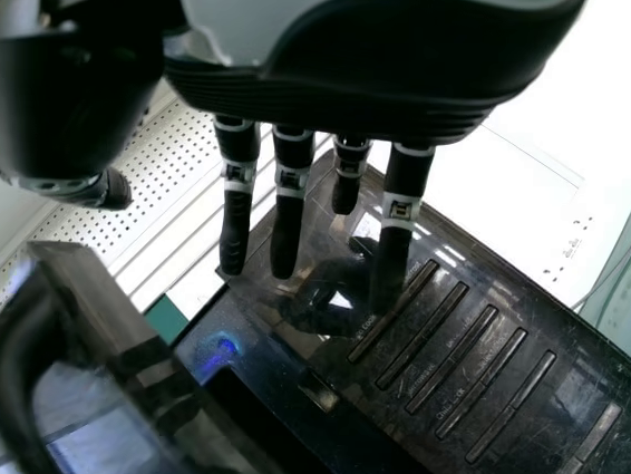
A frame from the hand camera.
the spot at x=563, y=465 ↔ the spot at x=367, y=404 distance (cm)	10
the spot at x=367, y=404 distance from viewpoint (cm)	19
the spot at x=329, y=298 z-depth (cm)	21
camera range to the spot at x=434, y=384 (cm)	18
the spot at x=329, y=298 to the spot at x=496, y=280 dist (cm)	8
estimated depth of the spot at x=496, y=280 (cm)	19
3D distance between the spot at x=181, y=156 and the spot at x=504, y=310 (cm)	80
